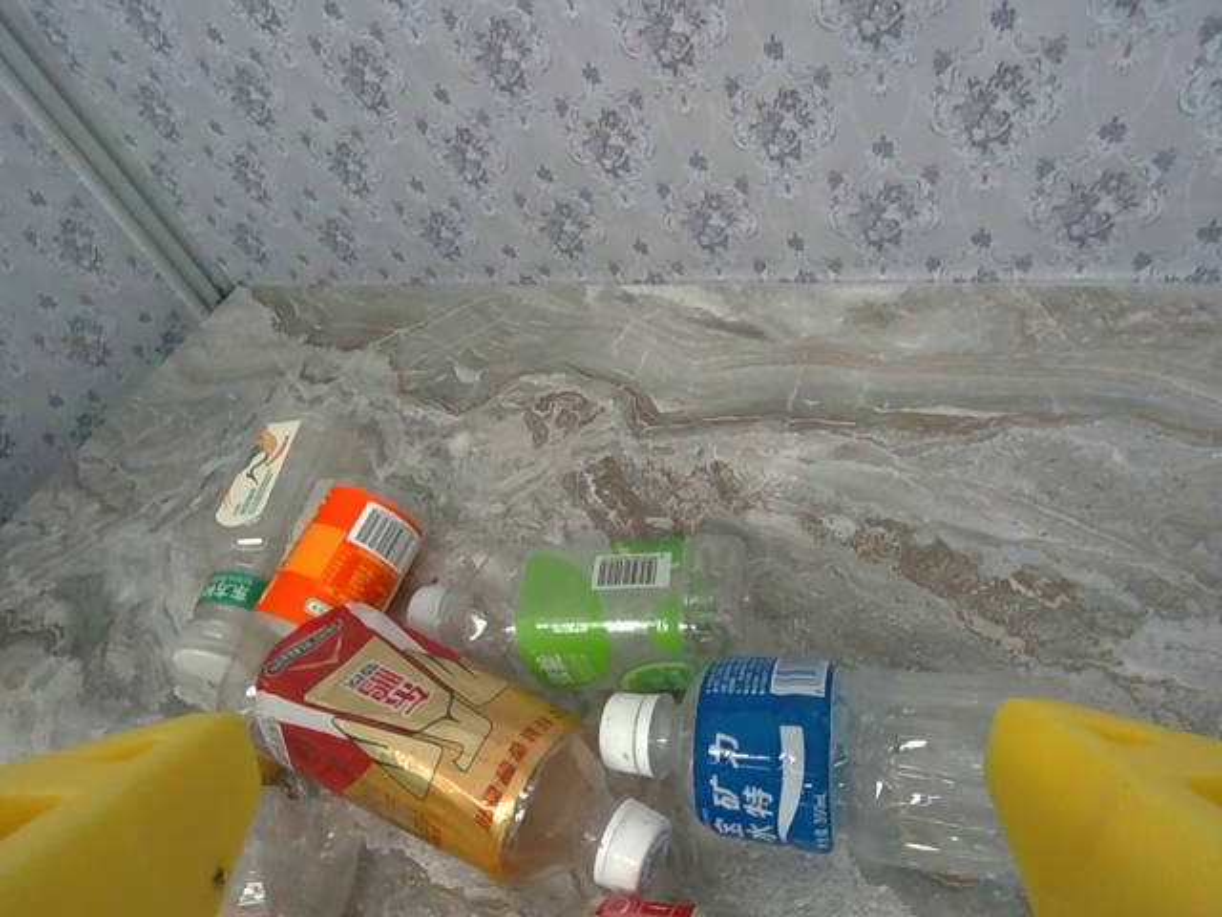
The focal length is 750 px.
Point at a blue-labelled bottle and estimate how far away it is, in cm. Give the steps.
Location: (812, 755)
Edge pixels: (802, 849), (819, 661)
Size in pixels = sqrt((819 - 802)^2 + (849 - 661)^2) = 189 px
True size ≈ 6.3 cm
Distance from the camera = focal length * true size / size in pixels = 750 * 6.3 / 189 = 25.0 cm
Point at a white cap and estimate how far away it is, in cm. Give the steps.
Location: (634, 841)
Edge pixels: (601, 835), (658, 863)
Size in pixels = sqrt((658 - 601)^2 + (863 - 835)^2) = 64 px
True size ≈ 2.2 cm
Distance from the camera = focal length * true size / size in pixels = 750 * 2.2 / 64 = 25.8 cm
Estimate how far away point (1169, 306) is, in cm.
40.5
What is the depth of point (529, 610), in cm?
31.9
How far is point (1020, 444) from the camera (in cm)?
37.3
